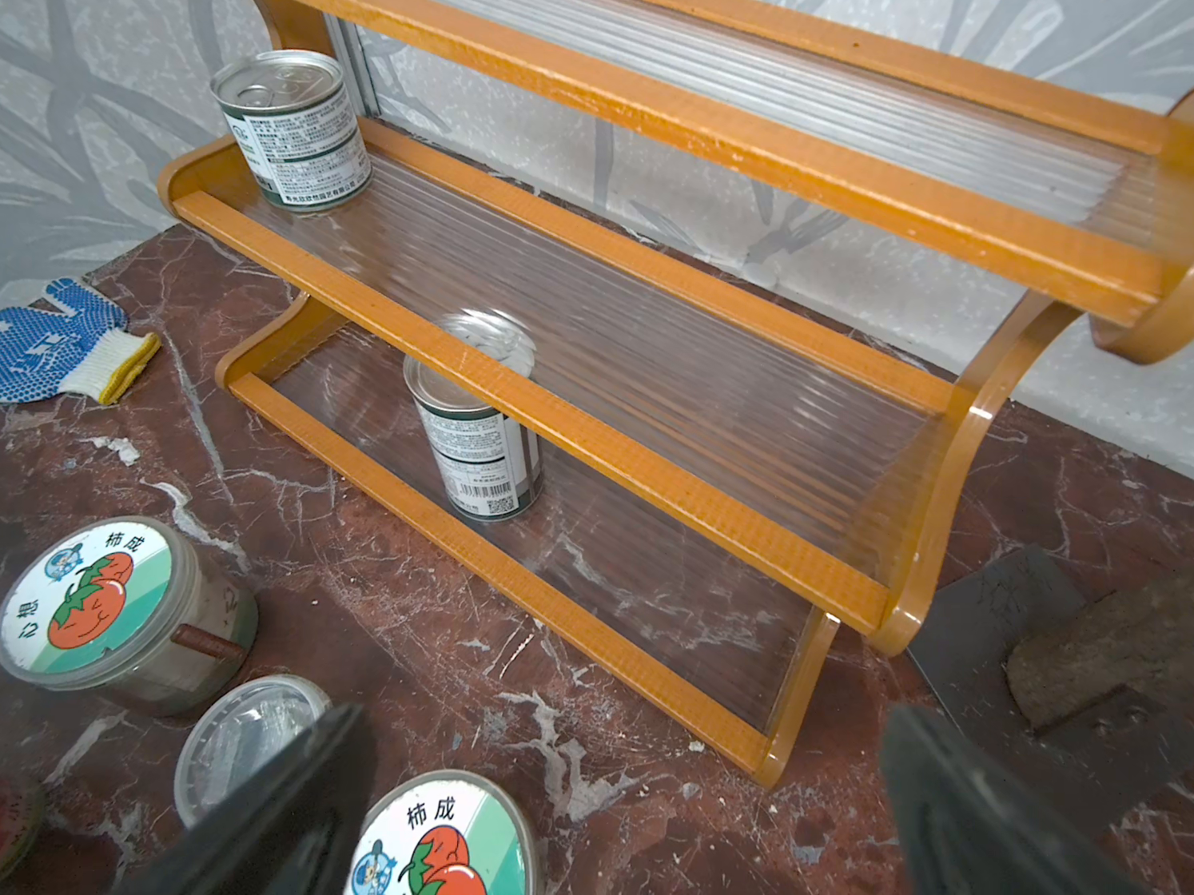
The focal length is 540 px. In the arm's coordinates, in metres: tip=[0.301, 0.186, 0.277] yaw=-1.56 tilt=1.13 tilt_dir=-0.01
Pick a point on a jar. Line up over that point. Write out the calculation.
Jar: at (123, 623)
Going straight down, the gripper lands at: (611, 827)
Offset right in the picture ≈ -0.252 m
Offset up in the picture ≈ 0.073 m
Picture right, in the arm's axes = (cos(yaw), sin(yaw)) = (cos(-1.56), sin(-1.56)) = (0.011, -1.000)
Picture up, in the arm's axes = (-sin(yaw), cos(yaw)) = (1.000, 0.011)
Move = offset right × picture right + offset up × picture up = -0.252 × (0.011, -1.000) + 0.073 × (1.000, 0.011) = (0.070, 0.253) m
New position = tip + move = (0.301, 0.186) + (0.070, 0.253) = (0.371, 0.439) m
Distance to move = √(0.070² + 0.253²) = 0.263 m
Lined up already (within 0.02 m)? 0.263 ≥ 0.02, so no
